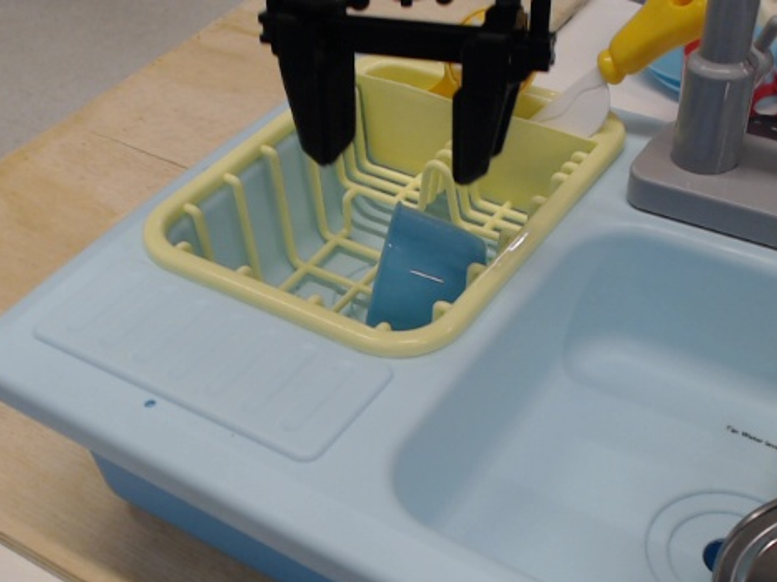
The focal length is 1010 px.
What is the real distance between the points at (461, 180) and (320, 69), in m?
0.06
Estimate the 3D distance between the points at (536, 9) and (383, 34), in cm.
5.3
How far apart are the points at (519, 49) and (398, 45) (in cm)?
4.2
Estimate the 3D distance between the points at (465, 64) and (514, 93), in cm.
3.0
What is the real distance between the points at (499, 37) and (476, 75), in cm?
1.4
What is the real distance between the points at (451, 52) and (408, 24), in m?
0.02
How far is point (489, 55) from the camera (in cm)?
31.5
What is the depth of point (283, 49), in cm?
34.2
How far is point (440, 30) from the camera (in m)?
0.33
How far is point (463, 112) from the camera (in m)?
0.33
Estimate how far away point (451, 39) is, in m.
0.33
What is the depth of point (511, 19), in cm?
31.6
